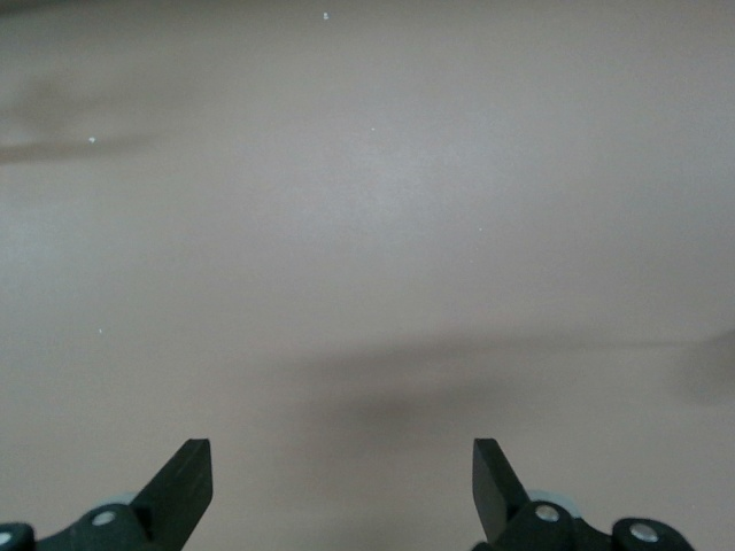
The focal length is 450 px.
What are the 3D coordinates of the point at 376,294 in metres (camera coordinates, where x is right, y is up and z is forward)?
(0.006, -0.017, 0.543)

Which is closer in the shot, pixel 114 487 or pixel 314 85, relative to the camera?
pixel 314 85

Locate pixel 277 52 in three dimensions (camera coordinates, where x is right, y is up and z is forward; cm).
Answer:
(-11.1, 27.0, 52.3)

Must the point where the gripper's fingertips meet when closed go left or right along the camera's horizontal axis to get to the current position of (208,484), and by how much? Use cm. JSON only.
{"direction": "left", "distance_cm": 4.6}

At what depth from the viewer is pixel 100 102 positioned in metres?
0.544

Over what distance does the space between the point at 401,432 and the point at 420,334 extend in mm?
127

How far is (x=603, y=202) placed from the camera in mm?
513

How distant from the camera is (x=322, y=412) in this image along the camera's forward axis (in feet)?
1.845

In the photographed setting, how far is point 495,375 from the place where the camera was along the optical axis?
1.777 feet

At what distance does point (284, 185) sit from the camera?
21.18 inches

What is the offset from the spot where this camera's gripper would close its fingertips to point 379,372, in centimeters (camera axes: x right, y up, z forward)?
(2.1, -5.2, 38.8)

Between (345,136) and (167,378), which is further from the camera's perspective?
(167,378)

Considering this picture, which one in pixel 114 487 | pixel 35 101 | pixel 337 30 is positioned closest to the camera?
pixel 337 30

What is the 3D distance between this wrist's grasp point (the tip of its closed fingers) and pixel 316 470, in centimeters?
44.9

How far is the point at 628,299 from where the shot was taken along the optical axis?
521 millimetres

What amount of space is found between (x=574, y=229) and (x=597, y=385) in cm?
19.0

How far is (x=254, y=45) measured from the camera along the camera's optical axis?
0.524 meters

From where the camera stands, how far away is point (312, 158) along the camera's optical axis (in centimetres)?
53.2

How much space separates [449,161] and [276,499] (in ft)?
1.579

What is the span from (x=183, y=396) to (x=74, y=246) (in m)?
0.238

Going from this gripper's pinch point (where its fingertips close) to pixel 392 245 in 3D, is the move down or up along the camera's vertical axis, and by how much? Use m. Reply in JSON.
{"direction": "up", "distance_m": 0.105}

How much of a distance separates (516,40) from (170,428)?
0.638 meters

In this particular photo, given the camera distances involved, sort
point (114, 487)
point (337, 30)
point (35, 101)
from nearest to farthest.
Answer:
1. point (337, 30)
2. point (35, 101)
3. point (114, 487)

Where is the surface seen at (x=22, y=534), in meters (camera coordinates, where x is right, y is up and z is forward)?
(-0.077, -0.056, 0.098)

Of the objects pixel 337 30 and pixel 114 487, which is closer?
pixel 337 30

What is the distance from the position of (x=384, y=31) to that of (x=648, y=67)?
0.300m

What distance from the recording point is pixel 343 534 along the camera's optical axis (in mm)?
576
